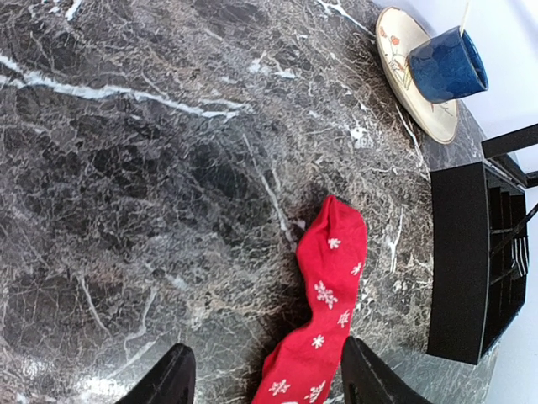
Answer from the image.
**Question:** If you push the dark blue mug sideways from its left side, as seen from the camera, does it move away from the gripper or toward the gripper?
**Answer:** Away from the gripper

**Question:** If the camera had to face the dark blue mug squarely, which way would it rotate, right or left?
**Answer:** Right

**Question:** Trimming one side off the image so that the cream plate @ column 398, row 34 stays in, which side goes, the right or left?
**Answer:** Left

